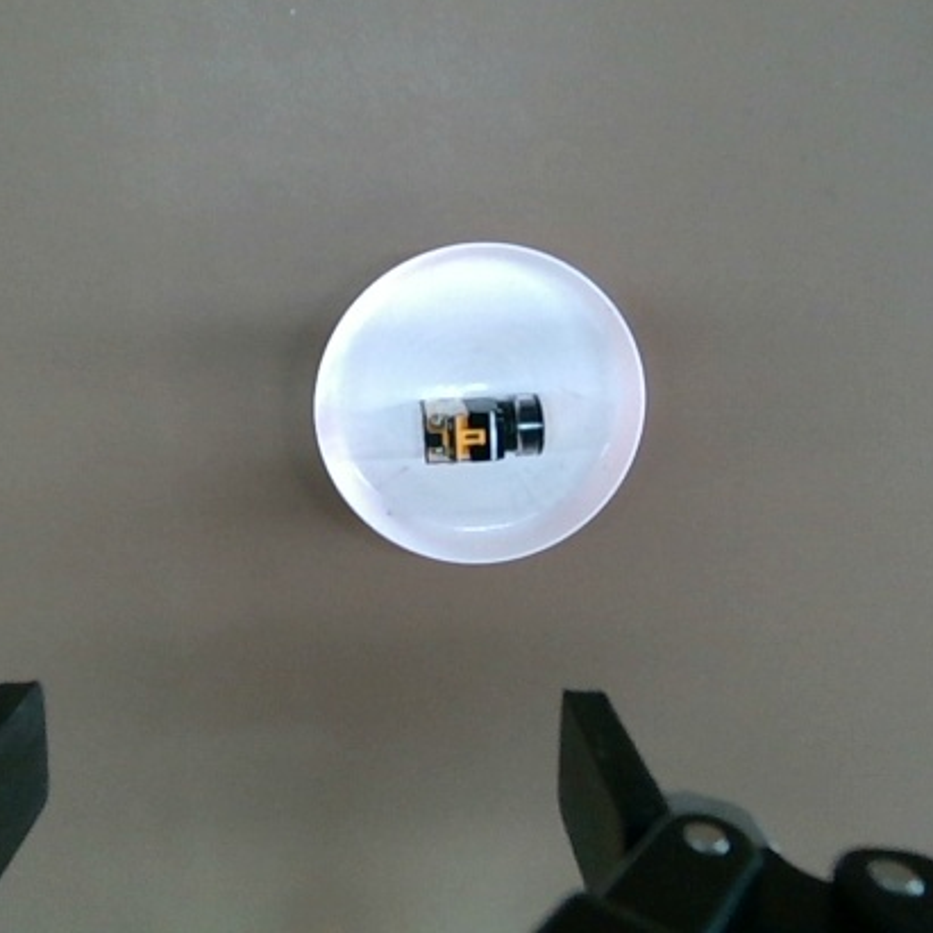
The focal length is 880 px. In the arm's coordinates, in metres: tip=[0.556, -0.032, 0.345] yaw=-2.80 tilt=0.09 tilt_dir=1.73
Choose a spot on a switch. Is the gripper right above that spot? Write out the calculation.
Switch: pixel (482, 430)
Where the gripper would land: (353, 378)
Offset right in the picture ≈ 0.070 m
Offset up in the picture ≈ -0.024 m
Picture right, in the arm's axes = (cos(yaw), sin(yaw)) = (cos(-2.80), sin(-2.80)) = (-0.942, -0.335)
Picture up, in the arm's axes = (-sin(yaw), cos(yaw)) = (0.335, -0.942)
Move = offset right × picture right + offset up × picture up = 0.070 × (-0.942, -0.335) + (-0.024) × (0.335, -0.942) = (-0.074, -0.001) m
New position = tip + move = (0.556, -0.032) + (-0.074, -0.001) = (0.482, -0.033) m
Distance to move = √((-0.074)² + (-0.001)²) = 0.074 m
Lined up (within 0.02 m)? 0.074 ≥ 0.02, so no
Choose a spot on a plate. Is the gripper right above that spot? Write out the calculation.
Plate: pixel (477, 312)
Where the gripper would land: (353, 378)
Offset right in the picture ≈ 0.069 m
Offset up in the picture ≈ 0.037 m
Picture right, in the arm's axes = (cos(yaw), sin(yaw)) = (cos(-2.80), sin(-2.80)) = (-0.942, -0.335)
Picture up, in the arm's axes = (-sin(yaw), cos(yaw)) = (0.335, -0.942)
Move = offset right × picture right + offset up × picture up = 0.069 × (-0.942, -0.335) + 0.037 × (0.335, -0.942) = (-0.053, -0.058) m
New position = tip + move = (0.556, -0.032) + (-0.053, -0.058) = (0.503, -0.090) m
Distance to move = √((-0.053)² + (-0.058)²) = 0.079 m
Lined up (within 0.02 m)? 0.079 ≥ 0.02, so no
